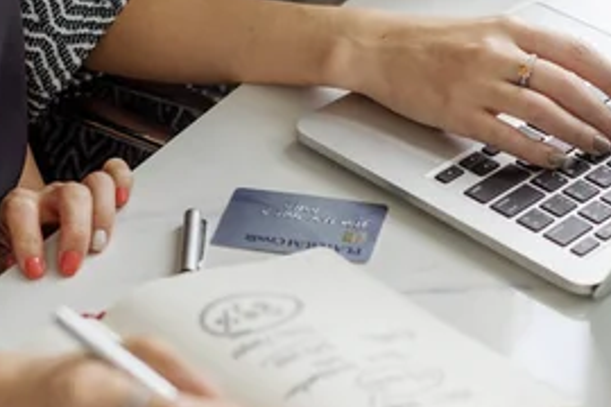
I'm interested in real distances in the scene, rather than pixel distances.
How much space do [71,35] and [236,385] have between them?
0.49 m

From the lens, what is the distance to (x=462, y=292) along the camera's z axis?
34.8 inches

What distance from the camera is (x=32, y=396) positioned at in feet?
2.36

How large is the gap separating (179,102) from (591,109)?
42 cm

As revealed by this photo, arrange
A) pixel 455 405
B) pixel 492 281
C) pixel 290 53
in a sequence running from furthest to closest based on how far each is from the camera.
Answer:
pixel 290 53
pixel 492 281
pixel 455 405

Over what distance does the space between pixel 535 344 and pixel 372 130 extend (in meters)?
0.23

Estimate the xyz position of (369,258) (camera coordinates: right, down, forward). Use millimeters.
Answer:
(39, 34, 913)

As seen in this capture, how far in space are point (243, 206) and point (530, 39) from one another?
0.75 ft

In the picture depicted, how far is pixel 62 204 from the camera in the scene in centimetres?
96

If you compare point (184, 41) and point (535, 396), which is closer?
point (535, 396)

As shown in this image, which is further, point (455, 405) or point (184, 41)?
point (184, 41)

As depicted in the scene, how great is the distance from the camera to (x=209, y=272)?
0.85 m

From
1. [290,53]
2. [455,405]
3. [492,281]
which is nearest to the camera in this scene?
[455,405]

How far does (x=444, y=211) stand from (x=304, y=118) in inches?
5.5

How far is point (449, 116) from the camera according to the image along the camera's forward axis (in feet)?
3.23

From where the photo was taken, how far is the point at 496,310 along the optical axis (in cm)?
87

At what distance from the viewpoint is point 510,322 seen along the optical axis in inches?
33.8

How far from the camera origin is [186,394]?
734mm

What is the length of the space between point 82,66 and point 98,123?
0.28ft

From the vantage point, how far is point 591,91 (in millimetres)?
980

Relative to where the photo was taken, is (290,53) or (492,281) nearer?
(492,281)

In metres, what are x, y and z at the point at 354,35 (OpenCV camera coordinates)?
(0.03, -0.12, 1.07)

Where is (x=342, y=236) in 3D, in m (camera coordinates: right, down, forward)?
(0.02, 0.02, 0.93)
